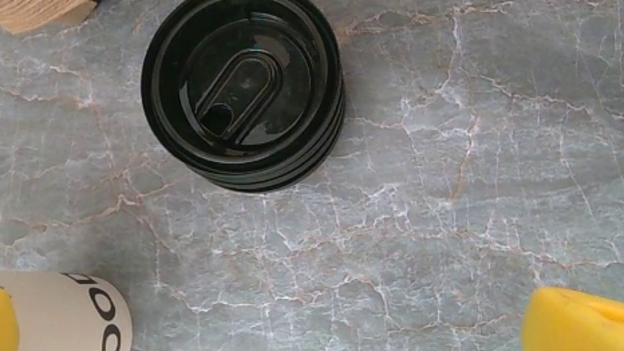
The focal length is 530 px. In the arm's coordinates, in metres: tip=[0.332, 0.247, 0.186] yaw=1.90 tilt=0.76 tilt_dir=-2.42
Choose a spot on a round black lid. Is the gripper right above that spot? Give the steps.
Round black lid: pixel (241, 73)
Spot straight below the gripper: (390, 267)
Offset right in the picture ≈ -0.058 m
Offset up in the picture ≈ 0.088 m
Picture right, in the arm's axes = (cos(yaw), sin(yaw)) = (cos(1.90), sin(1.90)) = (-0.323, 0.946)
Picture up, in the arm's axes = (-sin(yaw), cos(yaw)) = (-0.946, -0.323)
Move = offset right · picture right + offset up · picture up = -0.058 · (-0.323, 0.946) + 0.088 · (-0.946, -0.323) = (-0.065, -0.083) m
New position = tip + move = (0.332, 0.247) + (-0.065, -0.083) = (0.267, 0.164) m
Distance to move = √((-0.065)² + (-0.083)²) = 0.105 m
Lined up (within 0.02 m)? 0.105 ≥ 0.02, so no
